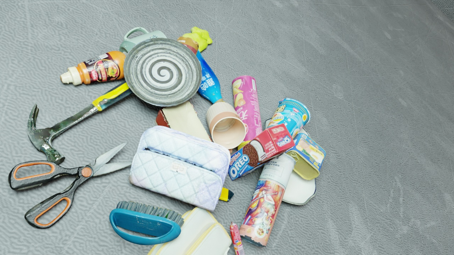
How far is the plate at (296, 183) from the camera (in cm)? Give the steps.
Edges: (270, 118), (290, 203)
Real size across the view ≈ 24.1 cm
Size in pixels = √((290 − 270)² + (203 − 118)²) = 87 px
Focal length ≈ 330 px
Depth = focal length × real size / size in pixels = 330 × 24.1 / 87 = 91.4 cm
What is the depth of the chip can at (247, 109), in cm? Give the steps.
Edges: (240, 75), (250, 141)
Real size across the view ≈ 17.9 cm
Size in pixels = √((250 − 240)² + (141 − 75)²) = 67 px
Depth = focal length × real size / size in pixels = 330 × 17.9 / 67 = 88.2 cm
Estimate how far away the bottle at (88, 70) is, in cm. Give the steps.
Edges: (60, 75), (123, 65)
Real size across the view ≈ 14.5 cm
Size in pixels = √((123 − 60)² + (75 − 65)²) = 64 px
Depth = focal length × real size / size in pixels = 330 × 14.5 / 64 = 74.8 cm
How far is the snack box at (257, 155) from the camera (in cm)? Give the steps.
Edges: (228, 172), (291, 135)
Real size across the view ≈ 16.7 cm
Size in pixels = √((291 − 228)² + (172 − 135)²) = 73 px
Depth = focal length × real size / size in pixels = 330 × 16.7 / 73 = 75.5 cm
